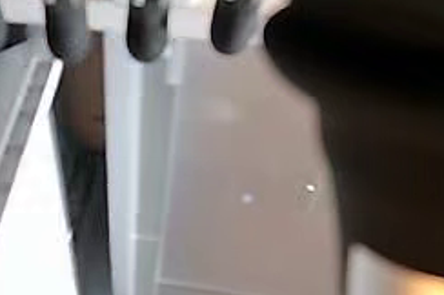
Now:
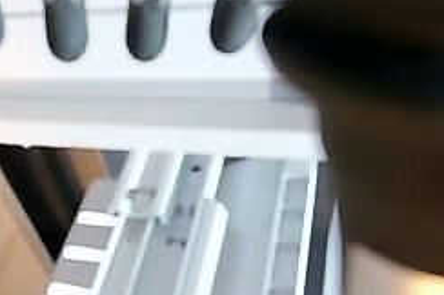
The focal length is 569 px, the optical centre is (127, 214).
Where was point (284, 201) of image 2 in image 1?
[31, 79]
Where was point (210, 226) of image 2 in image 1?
out of view
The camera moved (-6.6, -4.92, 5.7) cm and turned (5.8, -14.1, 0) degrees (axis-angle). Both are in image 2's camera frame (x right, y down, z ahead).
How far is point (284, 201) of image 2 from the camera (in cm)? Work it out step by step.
In image 1: (31, 79)
Lens distortion: small
With the camera's turn undone = (31, 79) rotated by (-5.8, 14.1, 0) degrees = (173, 140)
Shift in x = 173 - 284 = -111 px
Pixels from centre = 173 - 127 = 46 px
Depth = (focal length * move right - pixels from centre * move ahead) / shift = (569 * (-6.6) - 46 * 5.7) / (-111) = (-3755.4 - 262.2) / (-111) = -4017.6 / (-111) = 36.2 cm
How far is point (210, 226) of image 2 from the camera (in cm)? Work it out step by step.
In image 1: out of view, so can't triangulate
Depth by eye: about 36.5 cm
